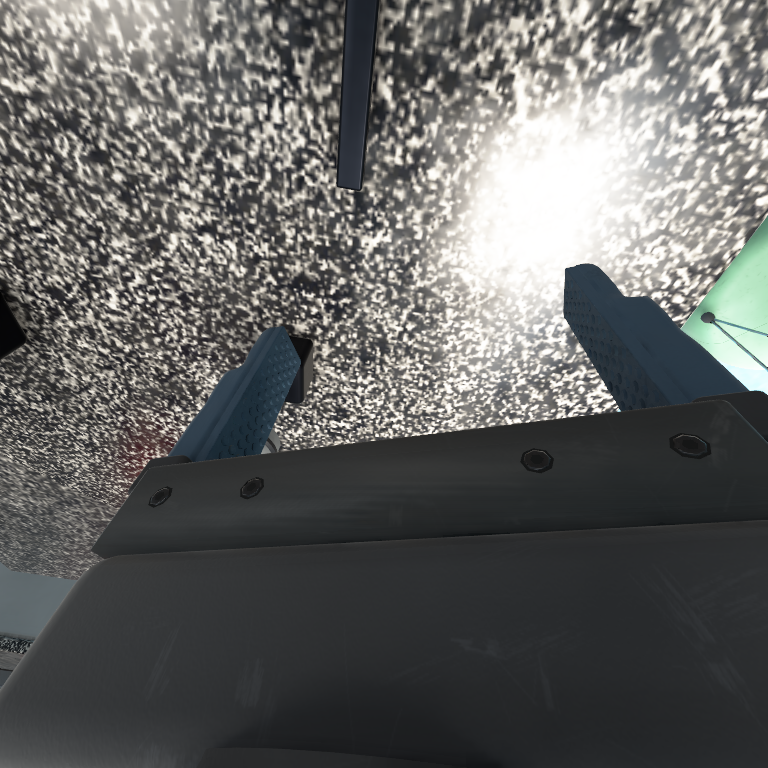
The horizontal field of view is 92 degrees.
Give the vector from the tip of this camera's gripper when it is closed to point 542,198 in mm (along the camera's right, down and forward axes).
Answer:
(132, -145, 188)

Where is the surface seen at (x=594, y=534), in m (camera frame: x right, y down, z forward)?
(0.027, 0.019, 0.047)

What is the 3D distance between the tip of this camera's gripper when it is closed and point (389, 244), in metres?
0.255

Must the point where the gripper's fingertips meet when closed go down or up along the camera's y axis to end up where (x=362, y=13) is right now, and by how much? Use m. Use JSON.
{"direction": "up", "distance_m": 0.237}

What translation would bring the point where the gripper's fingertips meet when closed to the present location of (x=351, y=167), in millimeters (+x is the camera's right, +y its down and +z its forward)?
(-42, -164, 172)

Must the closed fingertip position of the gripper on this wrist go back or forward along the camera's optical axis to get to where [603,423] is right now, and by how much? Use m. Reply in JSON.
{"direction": "back", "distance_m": 0.090}

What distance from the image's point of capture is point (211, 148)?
0.335m

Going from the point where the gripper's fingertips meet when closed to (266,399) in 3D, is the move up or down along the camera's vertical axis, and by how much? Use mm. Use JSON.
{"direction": "down", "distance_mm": 32}

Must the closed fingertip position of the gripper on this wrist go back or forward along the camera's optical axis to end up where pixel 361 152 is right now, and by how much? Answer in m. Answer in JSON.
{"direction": "forward", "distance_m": 0.164}

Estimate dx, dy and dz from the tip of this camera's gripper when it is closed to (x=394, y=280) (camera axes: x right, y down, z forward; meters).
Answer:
(-0.002, -0.087, 0.251)

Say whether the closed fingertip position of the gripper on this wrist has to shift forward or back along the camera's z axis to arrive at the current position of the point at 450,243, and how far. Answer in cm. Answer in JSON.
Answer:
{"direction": "forward", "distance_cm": 22.1}

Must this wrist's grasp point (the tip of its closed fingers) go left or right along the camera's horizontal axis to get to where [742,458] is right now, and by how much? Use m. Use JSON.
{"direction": "right", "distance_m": 0.035}

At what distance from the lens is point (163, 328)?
0.468 metres

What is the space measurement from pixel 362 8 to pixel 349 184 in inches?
4.43

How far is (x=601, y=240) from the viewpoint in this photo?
1.170 feet

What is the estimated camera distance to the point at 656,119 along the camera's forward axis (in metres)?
0.295

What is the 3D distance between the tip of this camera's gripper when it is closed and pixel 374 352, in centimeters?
31.5

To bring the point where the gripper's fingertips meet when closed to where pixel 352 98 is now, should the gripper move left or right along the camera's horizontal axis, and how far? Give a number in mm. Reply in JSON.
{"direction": "left", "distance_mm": 38}

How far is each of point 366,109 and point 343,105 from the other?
0.73 inches
